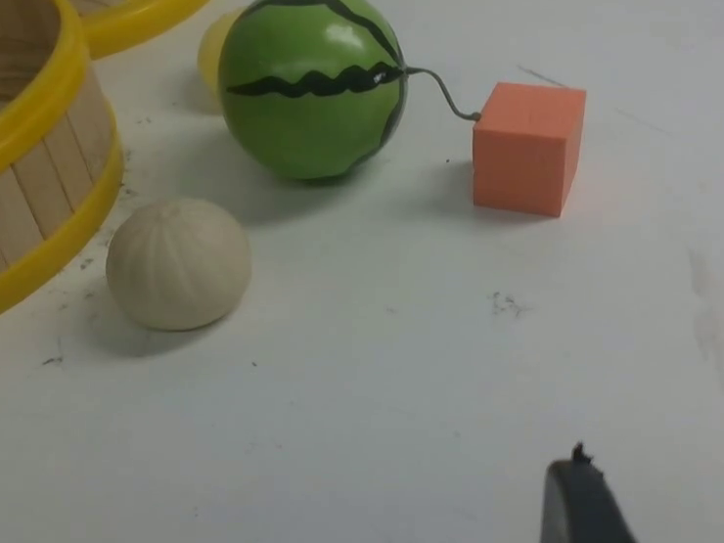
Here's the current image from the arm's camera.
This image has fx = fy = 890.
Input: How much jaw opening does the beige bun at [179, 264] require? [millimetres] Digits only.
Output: 51
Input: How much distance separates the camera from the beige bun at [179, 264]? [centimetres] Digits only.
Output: 29.9
